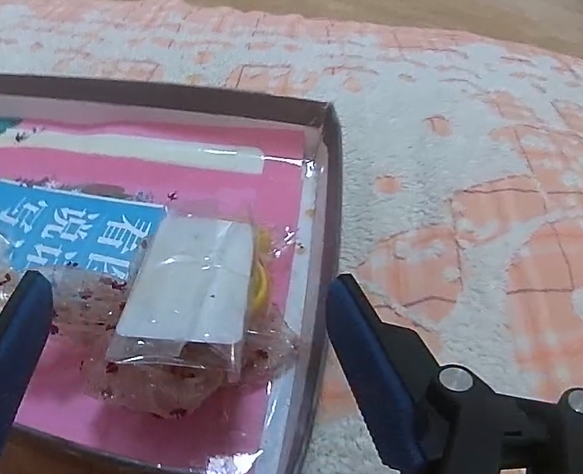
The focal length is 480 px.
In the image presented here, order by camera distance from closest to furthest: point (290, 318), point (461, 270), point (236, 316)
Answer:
point (236, 316) → point (290, 318) → point (461, 270)

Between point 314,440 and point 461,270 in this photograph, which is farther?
point 461,270

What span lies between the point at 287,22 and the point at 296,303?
0.352m

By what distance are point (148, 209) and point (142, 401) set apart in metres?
0.138

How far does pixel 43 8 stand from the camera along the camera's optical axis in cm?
48.2

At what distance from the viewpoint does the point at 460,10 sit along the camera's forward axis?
0.598 metres

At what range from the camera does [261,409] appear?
18.0 cm

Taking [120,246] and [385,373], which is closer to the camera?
[385,373]

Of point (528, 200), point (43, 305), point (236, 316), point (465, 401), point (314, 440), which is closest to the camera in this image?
point (465, 401)

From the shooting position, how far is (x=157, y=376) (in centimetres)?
13.4

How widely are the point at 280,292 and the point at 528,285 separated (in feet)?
0.434

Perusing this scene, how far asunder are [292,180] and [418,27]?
1.146 feet

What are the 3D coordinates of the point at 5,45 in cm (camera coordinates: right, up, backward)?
(-29.0, 19.3, -39.8)

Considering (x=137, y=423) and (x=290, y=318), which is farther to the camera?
(x=290, y=318)

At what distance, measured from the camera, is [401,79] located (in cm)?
38.5

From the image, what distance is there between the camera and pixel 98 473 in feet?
0.495

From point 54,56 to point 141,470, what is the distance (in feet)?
1.283

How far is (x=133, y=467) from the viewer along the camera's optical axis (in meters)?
0.126

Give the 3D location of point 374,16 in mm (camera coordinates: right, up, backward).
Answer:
(108, 255, -524)

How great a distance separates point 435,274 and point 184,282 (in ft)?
0.435

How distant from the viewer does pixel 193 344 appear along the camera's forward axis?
0.140m

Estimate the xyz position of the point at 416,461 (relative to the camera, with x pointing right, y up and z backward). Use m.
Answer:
(0.023, -0.038, -0.073)

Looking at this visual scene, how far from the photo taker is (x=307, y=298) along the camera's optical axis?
21.7 centimetres
